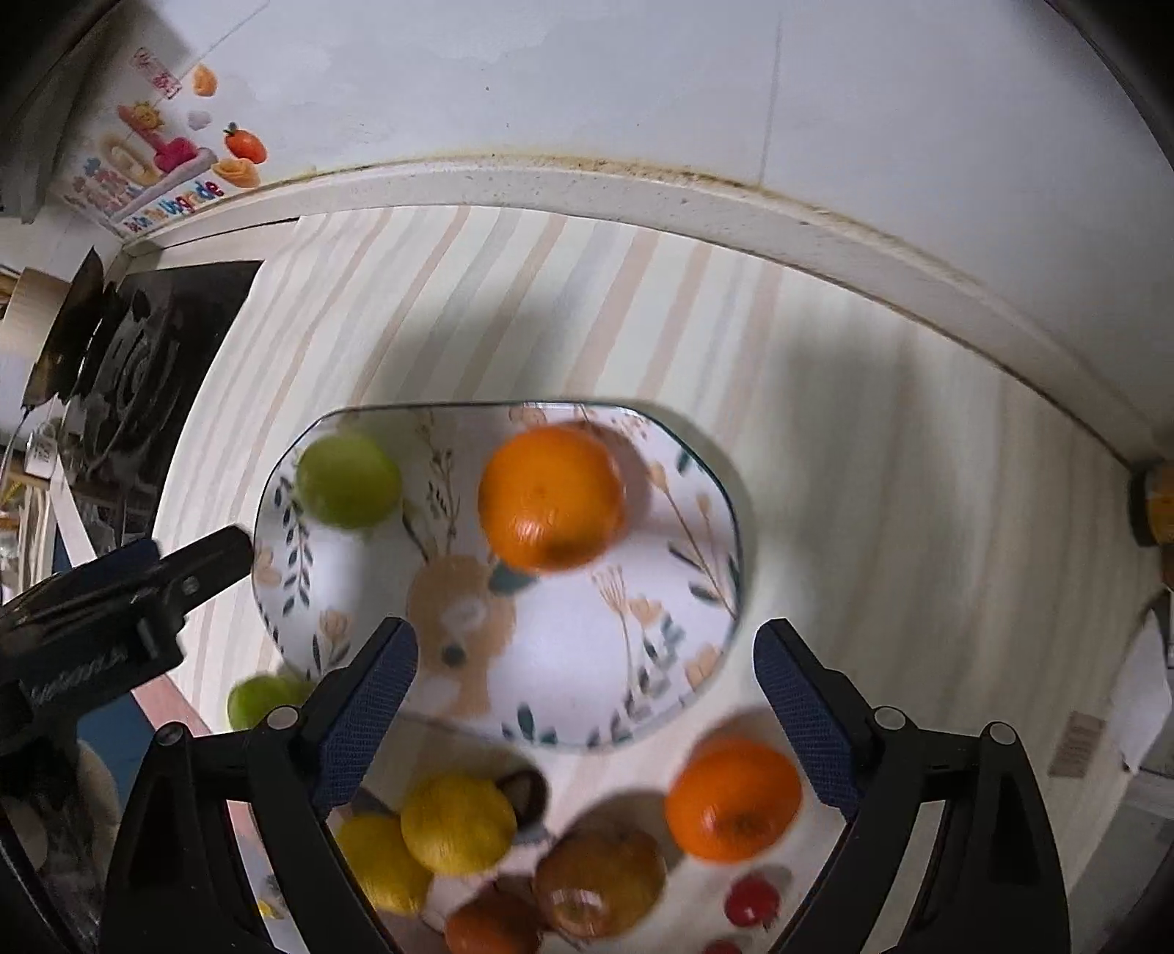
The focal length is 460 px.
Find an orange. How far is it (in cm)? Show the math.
Position in the image: (552, 488)
Edge pixels: (479, 504), (623, 492)
Span in pixels = √((623 − 479)² + (504 − 492)²) = 144 px
Real span ≈ 5.8 cm
Distance from the camera = focal length × real span ÷ span in pixels = 460 × 5.8 ÷ 144 = 18.5 cm
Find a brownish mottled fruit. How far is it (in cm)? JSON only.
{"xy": [596, 886], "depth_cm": 13.9}
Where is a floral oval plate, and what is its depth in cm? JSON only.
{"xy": [585, 657], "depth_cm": 20.2}
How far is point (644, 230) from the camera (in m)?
0.250
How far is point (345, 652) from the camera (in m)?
0.217
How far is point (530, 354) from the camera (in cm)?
24.6
